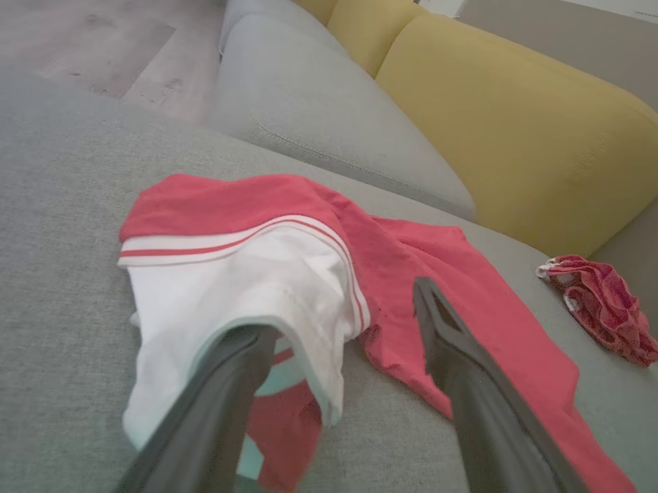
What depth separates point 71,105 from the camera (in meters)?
0.276

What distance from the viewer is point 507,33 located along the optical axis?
49.88 inches

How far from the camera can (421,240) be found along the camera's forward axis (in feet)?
1.023

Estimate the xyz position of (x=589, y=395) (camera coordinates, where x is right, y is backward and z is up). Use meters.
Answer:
(0.239, -0.281, -0.136)

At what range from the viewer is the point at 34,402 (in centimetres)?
12.0

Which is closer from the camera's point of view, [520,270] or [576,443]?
[576,443]

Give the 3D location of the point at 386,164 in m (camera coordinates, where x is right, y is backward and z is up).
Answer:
(0.108, -0.621, 0.152)

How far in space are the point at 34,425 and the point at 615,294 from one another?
0.505 meters

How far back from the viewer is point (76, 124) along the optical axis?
0.254 metres

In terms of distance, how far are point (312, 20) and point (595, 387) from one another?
2.253 meters

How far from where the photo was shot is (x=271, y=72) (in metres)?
0.704

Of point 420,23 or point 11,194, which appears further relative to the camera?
point 420,23

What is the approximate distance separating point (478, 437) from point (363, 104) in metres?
0.824

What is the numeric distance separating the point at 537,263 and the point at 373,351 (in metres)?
0.440

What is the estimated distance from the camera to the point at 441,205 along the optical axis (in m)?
0.671

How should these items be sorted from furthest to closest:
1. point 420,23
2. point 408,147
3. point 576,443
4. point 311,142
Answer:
point 420,23 → point 408,147 → point 311,142 → point 576,443

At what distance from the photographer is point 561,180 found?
64.9cm

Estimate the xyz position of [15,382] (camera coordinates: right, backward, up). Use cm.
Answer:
(-11.6, -12.1, -5.0)

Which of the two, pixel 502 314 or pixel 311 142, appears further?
pixel 311 142

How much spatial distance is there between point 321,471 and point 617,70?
1220 mm

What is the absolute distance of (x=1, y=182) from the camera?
182 mm

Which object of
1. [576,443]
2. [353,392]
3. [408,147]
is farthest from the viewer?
[408,147]

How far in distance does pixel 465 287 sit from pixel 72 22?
1.810m
